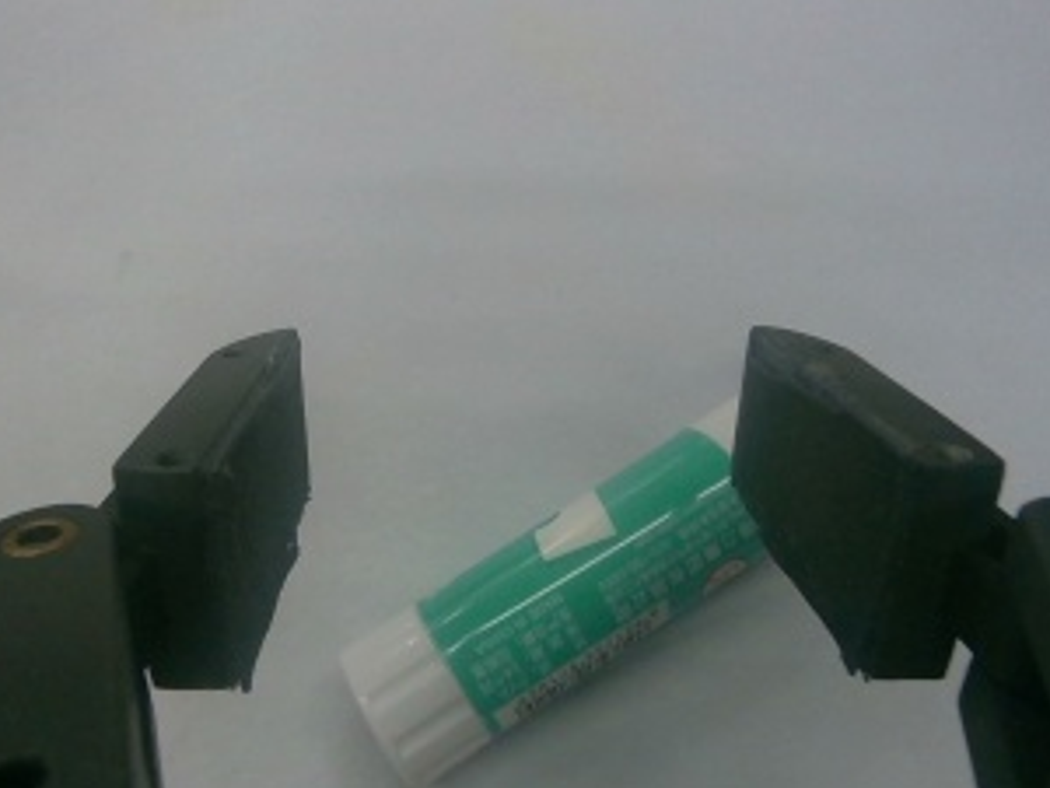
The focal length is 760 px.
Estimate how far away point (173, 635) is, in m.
0.07
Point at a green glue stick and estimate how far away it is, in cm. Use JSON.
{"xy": [586, 586], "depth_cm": 12.3}
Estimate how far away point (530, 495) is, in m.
0.15
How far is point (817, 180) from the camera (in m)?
0.18
